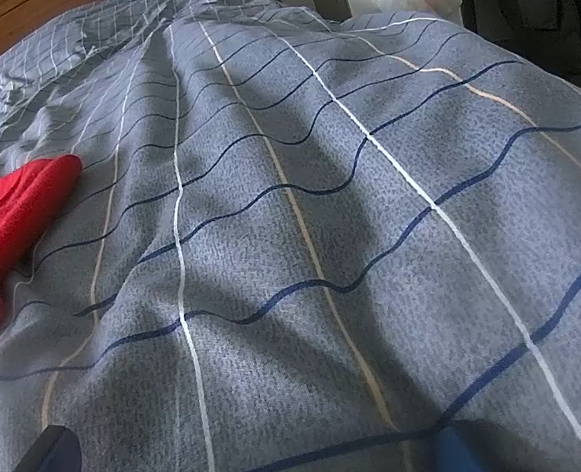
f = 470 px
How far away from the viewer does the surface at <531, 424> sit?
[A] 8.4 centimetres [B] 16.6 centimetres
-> [A] 8.4 centimetres
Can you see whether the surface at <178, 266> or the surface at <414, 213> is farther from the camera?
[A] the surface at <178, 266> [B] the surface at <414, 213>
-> [A] the surface at <178, 266>
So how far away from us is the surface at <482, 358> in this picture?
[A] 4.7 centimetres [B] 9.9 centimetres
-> [B] 9.9 centimetres
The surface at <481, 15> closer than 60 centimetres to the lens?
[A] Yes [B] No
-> [B] No
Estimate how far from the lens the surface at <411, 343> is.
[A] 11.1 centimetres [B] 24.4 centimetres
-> [A] 11.1 centimetres
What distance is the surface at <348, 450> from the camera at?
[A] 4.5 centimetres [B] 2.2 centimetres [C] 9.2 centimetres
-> [C] 9.2 centimetres
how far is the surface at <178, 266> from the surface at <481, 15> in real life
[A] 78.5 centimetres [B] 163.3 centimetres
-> [B] 163.3 centimetres
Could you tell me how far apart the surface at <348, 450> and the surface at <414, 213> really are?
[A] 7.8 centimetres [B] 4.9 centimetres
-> [A] 7.8 centimetres
